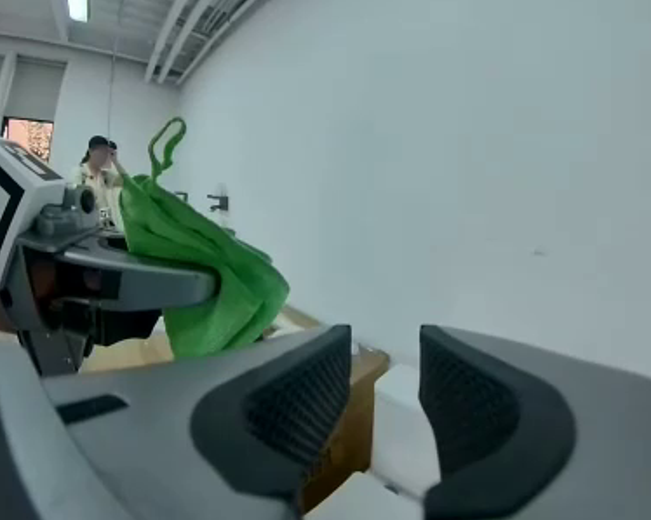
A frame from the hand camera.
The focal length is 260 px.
Checking: how far is the surface at x=220, y=112 from my camera right now? 69.5 inches.
How far off is the surface at x=618, y=209 from the cloth at x=209, y=265? 27.2 inches.
Is the cloth at x=209, y=265 further away from the camera than the surface at x=618, y=209? No.
camera to the surface at x=225, y=33 distance pls 68.0 inches.
If you measured straight from the surface at x=288, y=190 to the surface at x=409, y=310 with a ruler, what would you get? 29.2 inches.
The surface at x=448, y=341 or the surface at x=409, y=310, which one's closer? The surface at x=448, y=341.
What's the camera depth reading for the surface at x=583, y=79? 12.2 inches.
